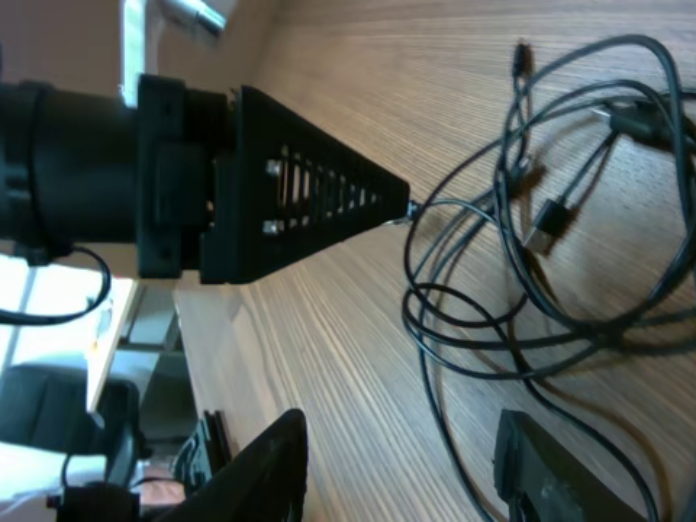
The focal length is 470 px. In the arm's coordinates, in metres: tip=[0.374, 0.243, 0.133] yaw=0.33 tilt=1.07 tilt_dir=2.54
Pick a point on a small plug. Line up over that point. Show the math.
Small plug: at (553, 219)
Where the gripper would land: (677, 432)
Error right in the image ≈ -0.042 m
Error up in the image ≈ 0.106 m
Image right, in the arm's axes = (cos(yaw), sin(yaw)) = (cos(0.33), sin(0.33)) = (0.946, 0.324)
Image up, in the arm's axes = (-sin(yaw), cos(yaw)) = (-0.324, 0.946)
Move = error right × image right + error up × image up = -0.042 × (0.946, 0.324) + 0.106 × (-0.324, 0.946) = (-0.074, 0.087) m
New position = tip + move = (0.374, 0.243) + (-0.074, 0.087) = (0.300, 0.330) m
Length of the move = √((-0.074)² + 0.087²) = 0.114 m
Lined up to begin with (within 0.02 m)? 0.114 ≥ 0.02, so no
